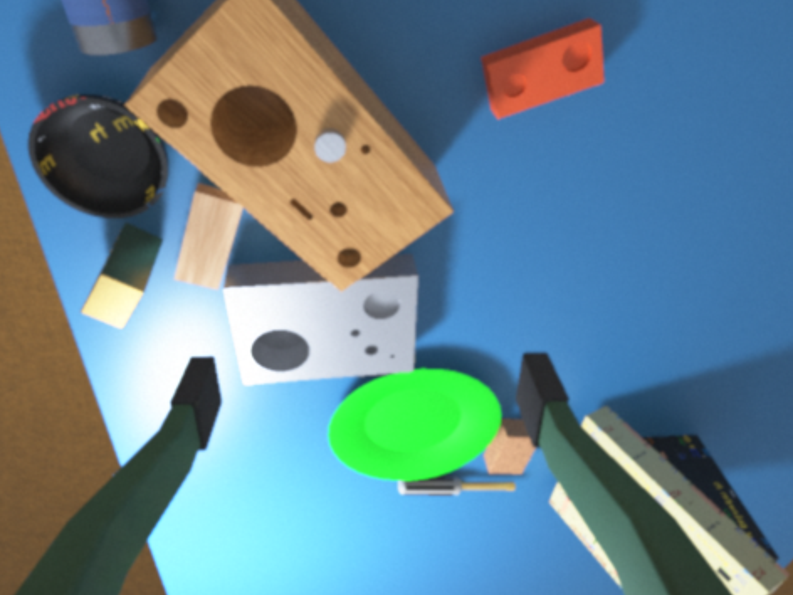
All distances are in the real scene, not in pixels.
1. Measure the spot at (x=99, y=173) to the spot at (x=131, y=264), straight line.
6.8 centimeters
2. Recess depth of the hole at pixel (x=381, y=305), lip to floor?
0.7 centimeters
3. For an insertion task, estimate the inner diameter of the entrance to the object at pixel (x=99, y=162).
7.8 centimeters
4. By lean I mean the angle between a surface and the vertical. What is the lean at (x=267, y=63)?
90 degrees
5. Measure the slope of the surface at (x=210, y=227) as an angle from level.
0 degrees
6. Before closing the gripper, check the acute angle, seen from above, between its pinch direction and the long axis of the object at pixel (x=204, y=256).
68 degrees
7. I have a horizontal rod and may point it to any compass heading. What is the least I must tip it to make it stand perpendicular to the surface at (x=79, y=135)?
90 degrees
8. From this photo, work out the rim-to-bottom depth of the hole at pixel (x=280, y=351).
3.0 centimeters
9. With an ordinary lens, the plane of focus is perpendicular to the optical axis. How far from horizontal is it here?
40 degrees
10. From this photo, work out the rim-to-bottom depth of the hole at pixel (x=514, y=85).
0.4 centimeters
